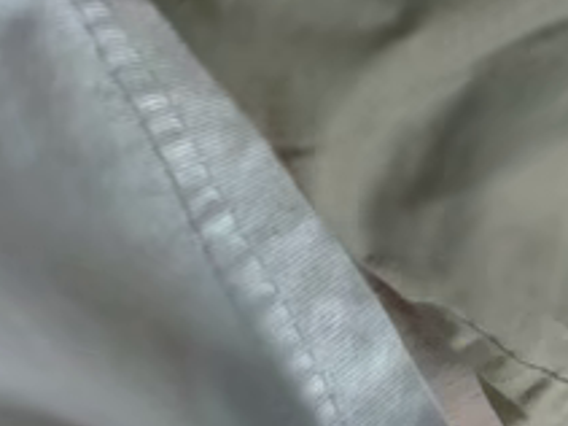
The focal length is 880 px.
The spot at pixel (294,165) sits 16.4 centimeters from the camera.
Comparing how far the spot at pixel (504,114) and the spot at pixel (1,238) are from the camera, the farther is the spot at pixel (504,114).
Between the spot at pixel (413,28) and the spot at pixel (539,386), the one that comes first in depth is the spot at pixel (413,28).
